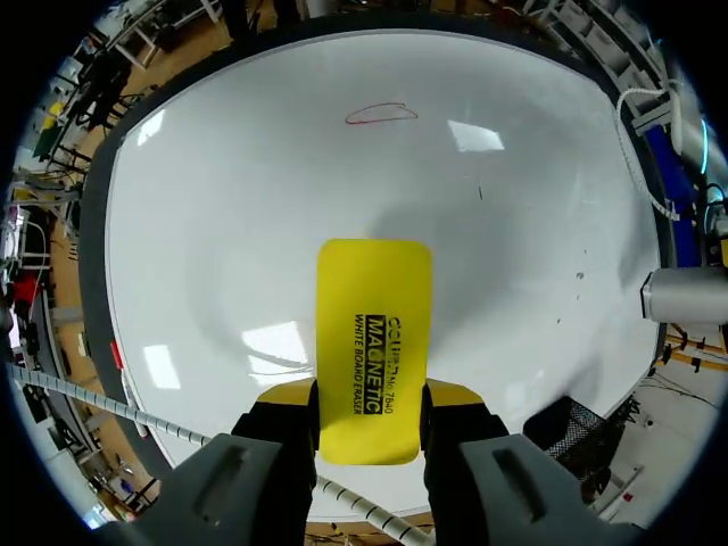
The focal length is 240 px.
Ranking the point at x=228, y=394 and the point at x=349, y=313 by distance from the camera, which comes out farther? The point at x=228, y=394.
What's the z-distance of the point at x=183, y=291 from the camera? 17.5 cm.
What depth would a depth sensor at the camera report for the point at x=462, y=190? 17.7 cm.
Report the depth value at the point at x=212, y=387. 17.7 cm.
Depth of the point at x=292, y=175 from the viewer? 17.5 cm.
